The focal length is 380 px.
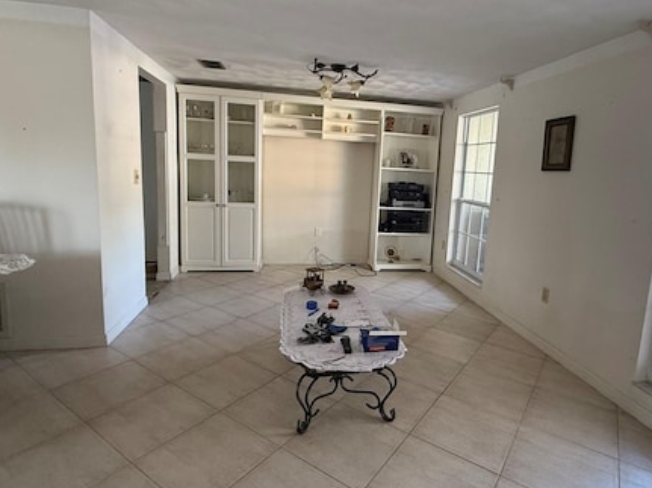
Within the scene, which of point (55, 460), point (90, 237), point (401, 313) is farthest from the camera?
point (401, 313)

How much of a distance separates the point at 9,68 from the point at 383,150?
3.57 m

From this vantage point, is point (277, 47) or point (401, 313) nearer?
point (277, 47)

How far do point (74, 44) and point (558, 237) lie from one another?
3.57 m

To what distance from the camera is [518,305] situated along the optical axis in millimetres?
3191

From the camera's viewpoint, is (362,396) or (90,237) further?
(90,237)

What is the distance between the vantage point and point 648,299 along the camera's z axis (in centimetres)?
198

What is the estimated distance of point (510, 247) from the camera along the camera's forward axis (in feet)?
10.9

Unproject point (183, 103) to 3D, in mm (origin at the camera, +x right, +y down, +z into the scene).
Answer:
(-1576, -1623, 4462)

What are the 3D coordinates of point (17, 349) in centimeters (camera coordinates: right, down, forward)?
(-206, 71, 288)

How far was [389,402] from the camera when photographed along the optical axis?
226 centimetres

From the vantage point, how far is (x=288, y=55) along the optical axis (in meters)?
3.09

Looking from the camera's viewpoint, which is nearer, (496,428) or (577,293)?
(496,428)

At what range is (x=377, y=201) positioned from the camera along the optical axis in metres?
4.86

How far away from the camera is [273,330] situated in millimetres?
3247

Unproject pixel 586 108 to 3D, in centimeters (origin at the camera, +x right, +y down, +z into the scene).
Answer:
(183, -96, 240)

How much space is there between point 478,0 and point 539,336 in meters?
2.47

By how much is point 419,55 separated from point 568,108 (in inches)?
46.8

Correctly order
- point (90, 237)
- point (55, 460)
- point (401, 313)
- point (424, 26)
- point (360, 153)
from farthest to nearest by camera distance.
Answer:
point (360, 153), point (401, 313), point (90, 237), point (424, 26), point (55, 460)

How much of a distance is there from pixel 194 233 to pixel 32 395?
2.59 meters

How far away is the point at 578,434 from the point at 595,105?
207 centimetres

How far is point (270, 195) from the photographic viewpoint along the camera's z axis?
513 cm

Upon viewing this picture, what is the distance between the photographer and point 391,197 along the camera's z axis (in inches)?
192
